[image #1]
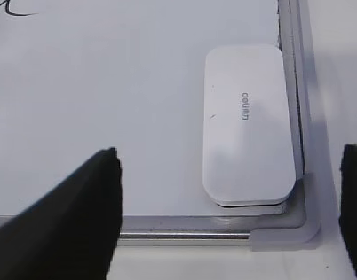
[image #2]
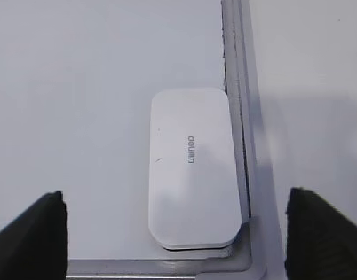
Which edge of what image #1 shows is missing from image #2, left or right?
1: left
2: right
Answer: 1
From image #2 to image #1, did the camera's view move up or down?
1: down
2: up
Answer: 1
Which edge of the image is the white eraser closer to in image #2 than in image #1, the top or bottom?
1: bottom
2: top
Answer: 1
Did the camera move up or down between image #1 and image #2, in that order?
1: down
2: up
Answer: 2
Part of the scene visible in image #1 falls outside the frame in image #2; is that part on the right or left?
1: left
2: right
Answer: 1
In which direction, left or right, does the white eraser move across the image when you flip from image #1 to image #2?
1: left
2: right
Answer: 1
